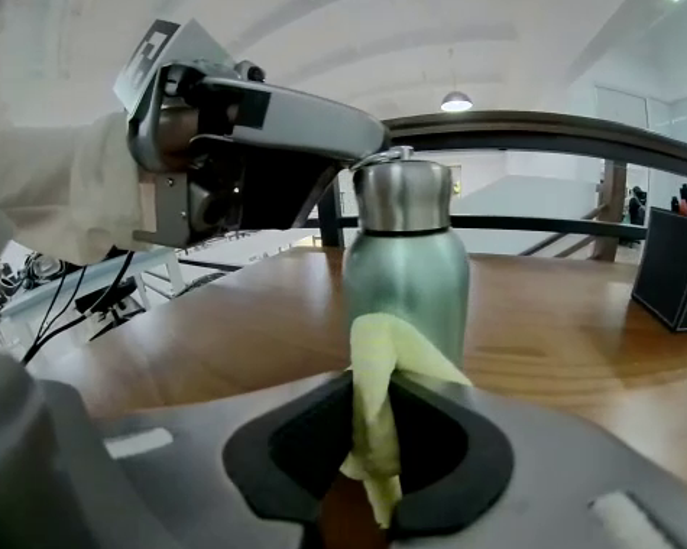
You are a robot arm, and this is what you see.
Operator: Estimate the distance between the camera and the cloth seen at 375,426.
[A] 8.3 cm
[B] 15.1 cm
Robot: [A]
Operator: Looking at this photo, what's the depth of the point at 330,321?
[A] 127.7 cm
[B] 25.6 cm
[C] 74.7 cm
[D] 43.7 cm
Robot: [B]
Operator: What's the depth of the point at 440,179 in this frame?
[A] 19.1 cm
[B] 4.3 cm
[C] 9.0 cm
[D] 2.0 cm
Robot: [C]
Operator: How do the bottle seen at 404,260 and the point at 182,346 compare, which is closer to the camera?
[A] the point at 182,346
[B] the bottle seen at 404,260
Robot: [B]
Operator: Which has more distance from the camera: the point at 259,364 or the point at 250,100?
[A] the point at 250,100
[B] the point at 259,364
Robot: [B]
